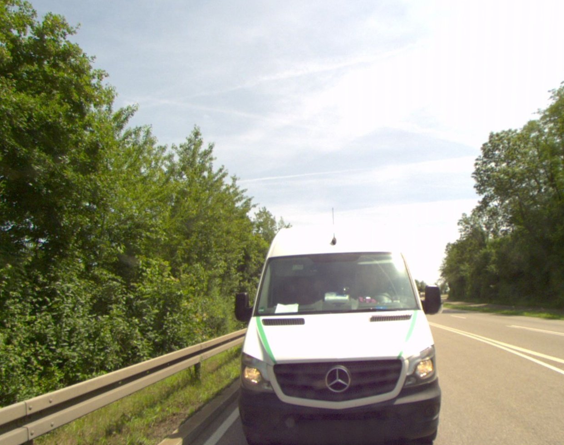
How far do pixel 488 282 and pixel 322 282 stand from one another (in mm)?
63245

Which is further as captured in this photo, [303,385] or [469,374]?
[469,374]

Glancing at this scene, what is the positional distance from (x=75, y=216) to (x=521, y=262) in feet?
167

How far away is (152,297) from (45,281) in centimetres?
313

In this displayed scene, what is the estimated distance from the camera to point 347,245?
5.09 m

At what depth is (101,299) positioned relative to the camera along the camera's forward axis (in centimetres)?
973

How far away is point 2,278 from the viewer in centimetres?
634

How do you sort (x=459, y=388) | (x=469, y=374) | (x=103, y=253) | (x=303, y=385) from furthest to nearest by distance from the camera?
(x=103, y=253), (x=469, y=374), (x=459, y=388), (x=303, y=385)

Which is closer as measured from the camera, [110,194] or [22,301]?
[22,301]

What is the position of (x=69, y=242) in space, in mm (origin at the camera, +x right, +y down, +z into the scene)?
(-4268, 520, 9236)

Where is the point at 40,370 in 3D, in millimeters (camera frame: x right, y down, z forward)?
(-3719, 2351, 6699)

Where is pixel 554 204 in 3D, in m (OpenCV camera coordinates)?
(27.63, -1.90, 39.43)

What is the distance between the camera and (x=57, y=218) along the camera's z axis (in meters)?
8.13

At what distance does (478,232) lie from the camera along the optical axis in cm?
6370

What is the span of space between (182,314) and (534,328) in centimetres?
1419

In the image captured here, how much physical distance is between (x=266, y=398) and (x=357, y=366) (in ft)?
2.67

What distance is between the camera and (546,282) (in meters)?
40.0

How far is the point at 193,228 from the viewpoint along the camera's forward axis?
16.5 meters

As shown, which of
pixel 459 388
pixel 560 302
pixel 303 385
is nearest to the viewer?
pixel 303 385

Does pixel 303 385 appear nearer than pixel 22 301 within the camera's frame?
Yes

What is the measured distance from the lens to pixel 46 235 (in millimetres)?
8154

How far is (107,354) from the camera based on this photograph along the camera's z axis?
8055mm

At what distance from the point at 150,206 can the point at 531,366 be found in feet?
33.3
